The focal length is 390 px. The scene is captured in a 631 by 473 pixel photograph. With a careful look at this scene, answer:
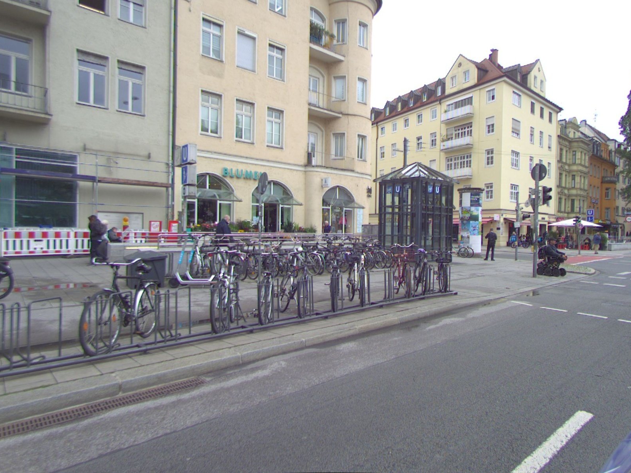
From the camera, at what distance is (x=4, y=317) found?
6.38 metres

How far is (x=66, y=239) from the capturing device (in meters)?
16.5

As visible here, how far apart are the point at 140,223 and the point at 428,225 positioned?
1314 centimetres

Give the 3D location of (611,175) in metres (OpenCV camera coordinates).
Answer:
(49.87, -9.96, 63.61)

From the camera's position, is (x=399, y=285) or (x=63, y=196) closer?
(x=399, y=285)

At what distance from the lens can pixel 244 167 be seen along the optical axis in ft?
72.1

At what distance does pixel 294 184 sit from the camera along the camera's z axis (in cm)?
2413

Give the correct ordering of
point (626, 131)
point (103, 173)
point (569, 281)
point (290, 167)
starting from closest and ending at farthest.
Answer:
point (569, 281) → point (103, 173) → point (290, 167) → point (626, 131)

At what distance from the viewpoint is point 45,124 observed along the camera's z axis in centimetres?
1638

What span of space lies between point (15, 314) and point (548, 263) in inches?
607

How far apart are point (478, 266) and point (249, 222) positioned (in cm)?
1206

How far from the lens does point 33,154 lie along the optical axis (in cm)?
1599

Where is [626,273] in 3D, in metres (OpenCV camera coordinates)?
(11.96, 1.37, 14.52)

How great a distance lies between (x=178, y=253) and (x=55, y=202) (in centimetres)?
840

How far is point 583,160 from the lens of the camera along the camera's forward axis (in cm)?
5305

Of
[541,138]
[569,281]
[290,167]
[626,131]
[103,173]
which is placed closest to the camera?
[569,281]

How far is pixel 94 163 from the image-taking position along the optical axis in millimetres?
17428

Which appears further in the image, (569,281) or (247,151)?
(247,151)

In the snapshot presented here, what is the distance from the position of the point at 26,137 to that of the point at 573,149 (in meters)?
61.5

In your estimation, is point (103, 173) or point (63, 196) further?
point (103, 173)

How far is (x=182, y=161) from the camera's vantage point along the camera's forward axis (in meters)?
15.7

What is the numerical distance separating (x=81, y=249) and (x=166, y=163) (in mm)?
5501

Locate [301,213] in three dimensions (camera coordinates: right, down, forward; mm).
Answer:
(-847, -1395, 24484)
